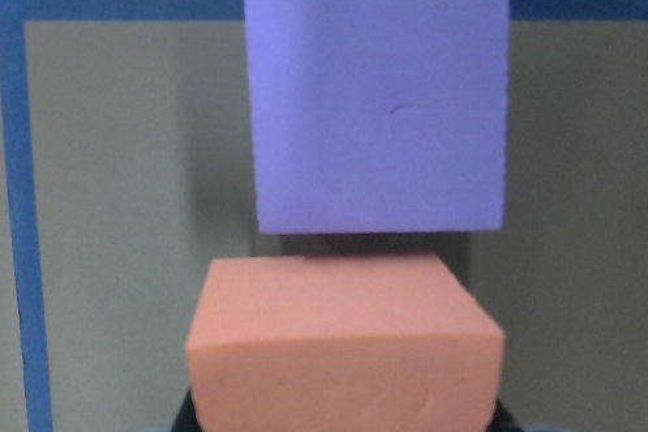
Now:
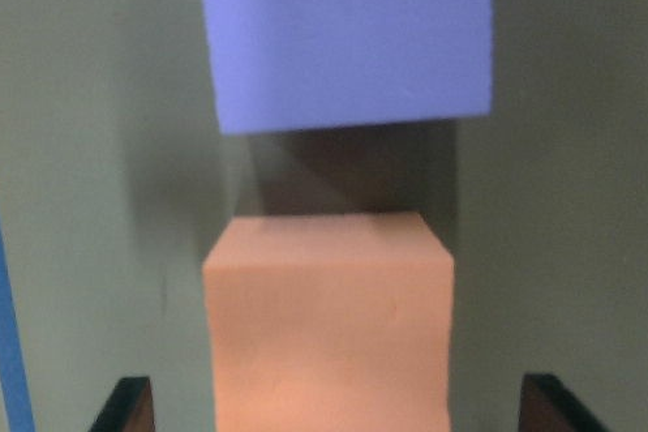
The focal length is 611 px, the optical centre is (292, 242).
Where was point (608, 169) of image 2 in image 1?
[611, 265]
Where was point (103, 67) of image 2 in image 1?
[150, 146]
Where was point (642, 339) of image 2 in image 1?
[638, 425]
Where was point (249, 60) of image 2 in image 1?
[291, 173]
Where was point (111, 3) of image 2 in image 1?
[162, 90]
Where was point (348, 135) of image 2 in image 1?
hidden
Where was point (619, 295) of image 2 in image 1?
[618, 382]
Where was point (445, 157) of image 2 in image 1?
[459, 245]
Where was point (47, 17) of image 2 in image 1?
[102, 99]
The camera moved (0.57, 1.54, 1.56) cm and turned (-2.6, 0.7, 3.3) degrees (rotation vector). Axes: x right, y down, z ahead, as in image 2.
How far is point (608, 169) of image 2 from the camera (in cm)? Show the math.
Match in image 1: (611, 265)
Lens distortion: small
Without the rotation = (611, 265) rotated by (2.6, -0.7, -3.3) degrees = (602, 219)
Disparity in y = 219 − 169 = 50 px
Pixels from centre = 219 − 242 = -23 px
Depth = (focal length × move down − pixels from centre × move ahead) / disparity = (611 × 1.54 − (-23) × 1.56) / 50 = (940.94 − (-35.88)) / 50 = 976.82 / 50 = 19.5 cm
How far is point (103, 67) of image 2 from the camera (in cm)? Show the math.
Match in image 1: (150, 146)
Lens distortion: small
Without the rotation = (150, 146) rotated by (2.6, -0.7, -3.3) degrees = (135, 126)
Disparity in y = 126 − 67 = 59 px
Pixels from centre = 126 − 242 = -116 px
Depth = (focal length × move down − pixels from centre × move ahead) / disparity = (611 × 1.54 − (-116) × 1.56) / 59 = (940.94 − (-180.96)) / 59 = 1121.9 / 59 = 19.0 cm
